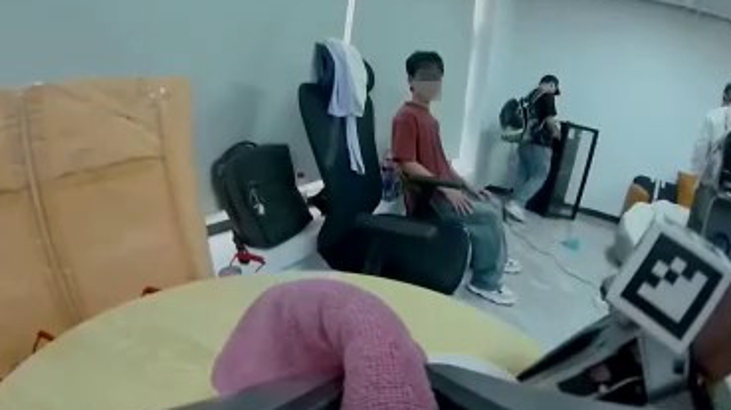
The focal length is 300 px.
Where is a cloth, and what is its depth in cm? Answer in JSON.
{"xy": [347, 102], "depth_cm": 102.4}
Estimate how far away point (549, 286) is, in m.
1.729
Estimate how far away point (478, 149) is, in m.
2.914
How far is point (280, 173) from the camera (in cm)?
120.1
